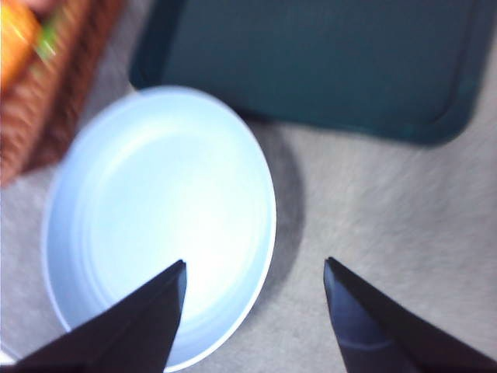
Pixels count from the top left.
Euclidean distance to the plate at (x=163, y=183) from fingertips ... 18.2 centimeters
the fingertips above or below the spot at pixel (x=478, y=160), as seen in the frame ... below
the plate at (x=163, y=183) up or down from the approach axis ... down
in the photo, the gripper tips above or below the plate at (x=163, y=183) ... below
